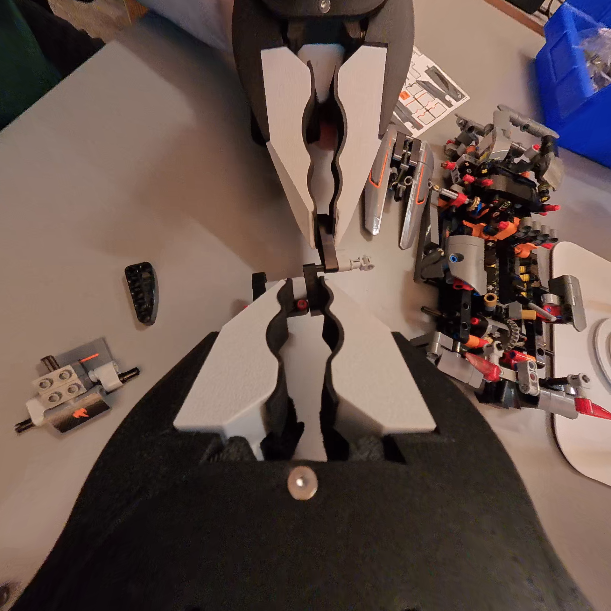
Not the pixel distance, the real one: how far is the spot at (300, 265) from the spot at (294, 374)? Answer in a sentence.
The spot at (300, 265) and the spot at (294, 374) sit about 82mm from each other.
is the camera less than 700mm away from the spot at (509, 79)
Yes
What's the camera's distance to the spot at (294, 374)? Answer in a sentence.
The distance between the lens and the spot at (294, 374) is 173mm.
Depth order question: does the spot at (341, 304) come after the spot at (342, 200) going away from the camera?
No
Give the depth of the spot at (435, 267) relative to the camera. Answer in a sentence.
From where the picture was taken, the spot at (435, 267) is about 197mm away.
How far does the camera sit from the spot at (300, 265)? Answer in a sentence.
In this image, the depth of the spot at (300, 265) is roughly 199mm.
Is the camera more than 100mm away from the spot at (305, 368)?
Yes
